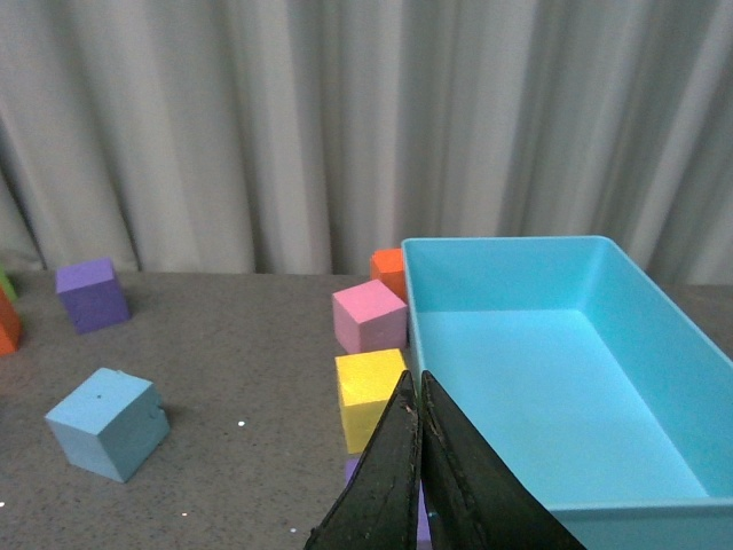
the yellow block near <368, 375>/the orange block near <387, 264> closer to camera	The yellow block.
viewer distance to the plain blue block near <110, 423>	35.7 cm.
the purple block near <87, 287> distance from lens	52.6 cm.
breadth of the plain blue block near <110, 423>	9.6 cm.
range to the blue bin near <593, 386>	46.7 cm.
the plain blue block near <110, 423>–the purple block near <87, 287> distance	23.3 cm.
